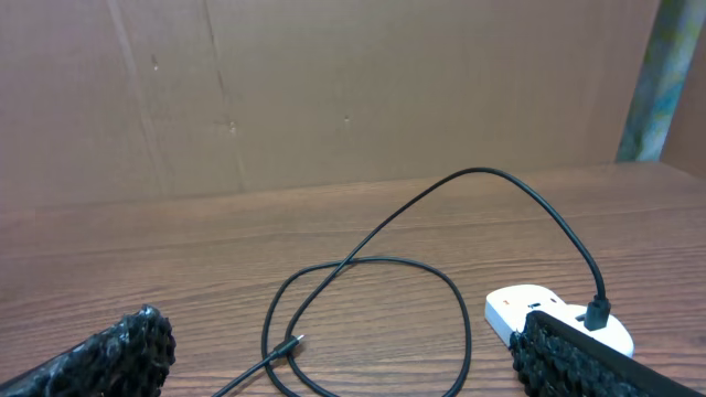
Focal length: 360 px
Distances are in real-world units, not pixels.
The distance separating the point at (214, 349) and the point at (438, 365) is roughly 19.8 cm.
From the viewpoint of this photo, the point at (619, 194) is 51.9 cm away.
The point at (438, 365) has a depth from the camera of 29.0 cm.
